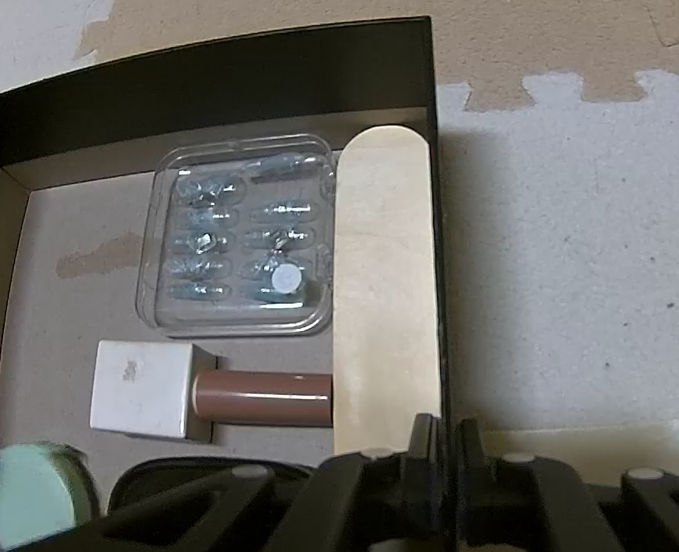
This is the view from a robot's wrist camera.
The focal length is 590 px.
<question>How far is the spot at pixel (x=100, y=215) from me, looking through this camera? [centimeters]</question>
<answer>24 cm</answer>
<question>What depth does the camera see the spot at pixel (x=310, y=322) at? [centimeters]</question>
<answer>20 cm</answer>
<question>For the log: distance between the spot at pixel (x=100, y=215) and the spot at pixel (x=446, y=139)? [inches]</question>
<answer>6 in</answer>
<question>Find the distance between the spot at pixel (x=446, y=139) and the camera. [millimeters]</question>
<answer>216 mm</answer>
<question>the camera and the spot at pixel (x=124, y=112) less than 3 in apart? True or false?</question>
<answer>false</answer>
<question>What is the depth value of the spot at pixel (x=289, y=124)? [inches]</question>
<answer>8 in</answer>
